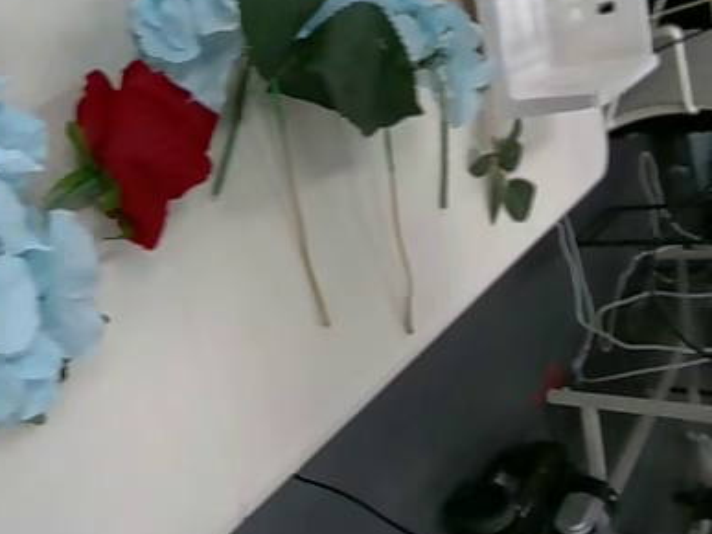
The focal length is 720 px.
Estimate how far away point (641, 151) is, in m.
3.779
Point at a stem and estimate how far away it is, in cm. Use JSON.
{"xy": [398, 223], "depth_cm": 64.1}
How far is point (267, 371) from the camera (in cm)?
50.9
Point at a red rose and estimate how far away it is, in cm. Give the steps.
Position in the image: (149, 137)
Edge pixels: (78, 103), (190, 189)
Span in the image = √((190 − 78)² + (189 − 103)²) = 141 px
Physical span ≈ 7.0 cm
Distance from the camera = focal length × physical span / span in the image = 720 × 7.0 / 141 = 35.7 cm
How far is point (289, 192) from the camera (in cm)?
53.0
